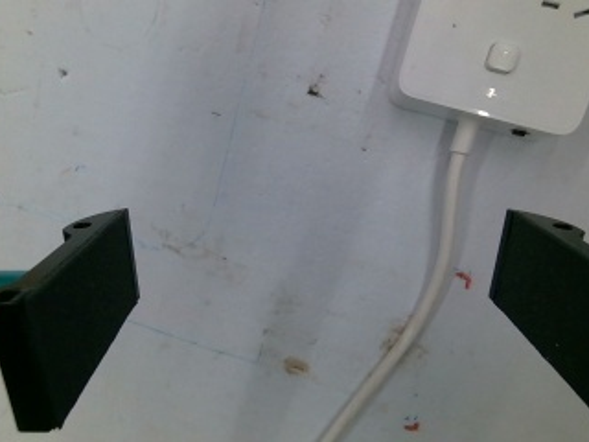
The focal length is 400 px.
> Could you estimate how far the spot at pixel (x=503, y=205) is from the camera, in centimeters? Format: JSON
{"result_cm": 22.5}
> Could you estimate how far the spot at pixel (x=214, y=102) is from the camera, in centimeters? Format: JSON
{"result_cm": 23.3}
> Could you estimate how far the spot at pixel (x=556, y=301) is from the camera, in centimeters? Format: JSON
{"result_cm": 8.5}
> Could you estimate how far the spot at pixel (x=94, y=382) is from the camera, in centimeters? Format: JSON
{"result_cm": 26.5}
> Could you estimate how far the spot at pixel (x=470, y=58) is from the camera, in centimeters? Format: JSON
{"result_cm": 18.9}
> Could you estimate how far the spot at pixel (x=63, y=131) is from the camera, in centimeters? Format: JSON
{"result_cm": 24.5}
